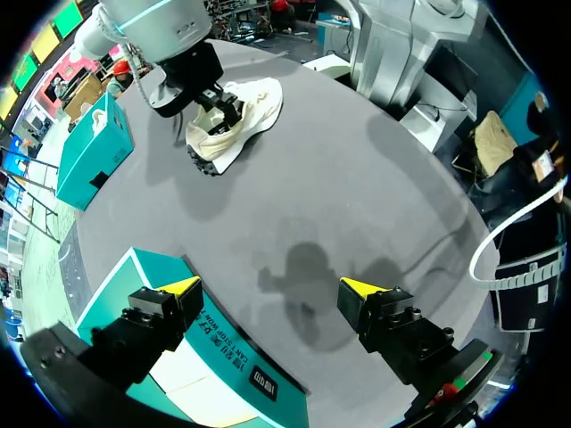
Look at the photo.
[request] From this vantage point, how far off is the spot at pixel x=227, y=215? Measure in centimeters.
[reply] 34.8
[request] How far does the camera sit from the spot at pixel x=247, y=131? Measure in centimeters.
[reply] 36.8
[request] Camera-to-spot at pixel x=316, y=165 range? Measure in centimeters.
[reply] 36.9
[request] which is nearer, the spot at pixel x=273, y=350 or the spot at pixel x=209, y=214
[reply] spot at pixel x=273, y=350
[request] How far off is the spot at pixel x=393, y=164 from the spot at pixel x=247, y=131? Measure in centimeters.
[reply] 32.9
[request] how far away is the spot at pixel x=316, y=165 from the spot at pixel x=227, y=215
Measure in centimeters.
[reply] 20.0
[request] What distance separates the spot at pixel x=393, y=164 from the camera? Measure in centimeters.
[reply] 36.1
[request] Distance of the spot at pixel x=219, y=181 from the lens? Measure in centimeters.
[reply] 37.2
